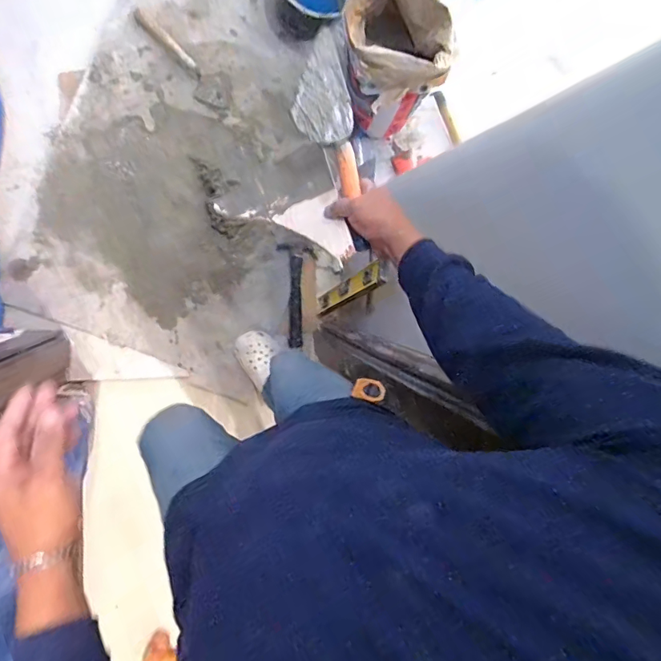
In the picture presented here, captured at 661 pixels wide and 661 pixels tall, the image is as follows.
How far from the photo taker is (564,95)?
0.662 metres

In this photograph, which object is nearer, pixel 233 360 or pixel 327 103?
pixel 327 103

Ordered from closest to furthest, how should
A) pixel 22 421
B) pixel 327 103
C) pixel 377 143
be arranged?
pixel 22 421 → pixel 327 103 → pixel 377 143

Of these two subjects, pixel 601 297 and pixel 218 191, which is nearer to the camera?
pixel 601 297

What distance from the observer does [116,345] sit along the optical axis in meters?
1.235

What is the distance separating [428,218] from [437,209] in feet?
0.112

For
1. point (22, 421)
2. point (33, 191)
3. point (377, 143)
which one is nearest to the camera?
point (22, 421)

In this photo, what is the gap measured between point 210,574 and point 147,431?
325 mm

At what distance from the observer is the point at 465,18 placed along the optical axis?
147.0cm

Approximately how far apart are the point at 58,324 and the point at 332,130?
37.10 inches

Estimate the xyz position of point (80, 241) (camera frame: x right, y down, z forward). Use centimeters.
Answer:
(-67.8, -24.2, 116.1)

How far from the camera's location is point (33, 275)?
44.65 inches

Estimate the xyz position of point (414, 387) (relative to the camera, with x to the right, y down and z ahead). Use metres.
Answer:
(0.128, 0.085, 0.729)

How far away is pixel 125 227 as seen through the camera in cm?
119.4

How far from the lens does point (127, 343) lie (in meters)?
1.241

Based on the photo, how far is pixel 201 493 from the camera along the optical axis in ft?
1.918

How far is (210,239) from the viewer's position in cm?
124.8

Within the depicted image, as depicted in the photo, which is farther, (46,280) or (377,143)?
(377,143)

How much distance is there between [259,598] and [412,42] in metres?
1.071

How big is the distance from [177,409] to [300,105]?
1.815ft

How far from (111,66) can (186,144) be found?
0.902ft

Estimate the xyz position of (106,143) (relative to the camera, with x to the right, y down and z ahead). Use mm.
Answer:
(-605, -505, 1139)

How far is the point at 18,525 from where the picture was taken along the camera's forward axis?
1.159 ft
